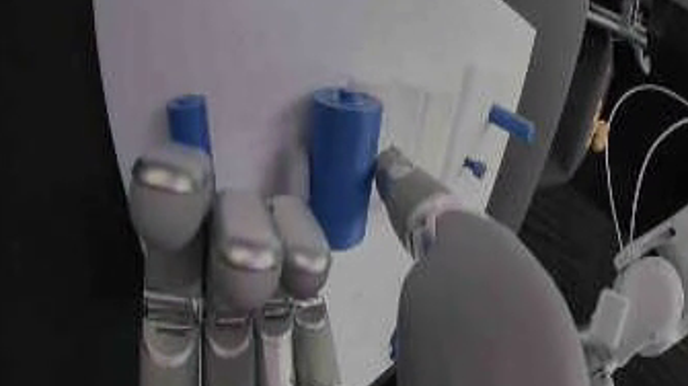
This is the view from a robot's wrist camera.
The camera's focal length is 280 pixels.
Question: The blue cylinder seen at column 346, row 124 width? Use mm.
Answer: I'd estimate 27 mm.

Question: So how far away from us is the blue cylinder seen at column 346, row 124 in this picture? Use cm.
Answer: The depth is 10.5 cm.

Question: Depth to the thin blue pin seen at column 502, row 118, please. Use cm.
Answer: Maybe 20.9 cm.

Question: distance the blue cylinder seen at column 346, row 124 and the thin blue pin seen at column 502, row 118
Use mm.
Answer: Straight line: 181 mm.

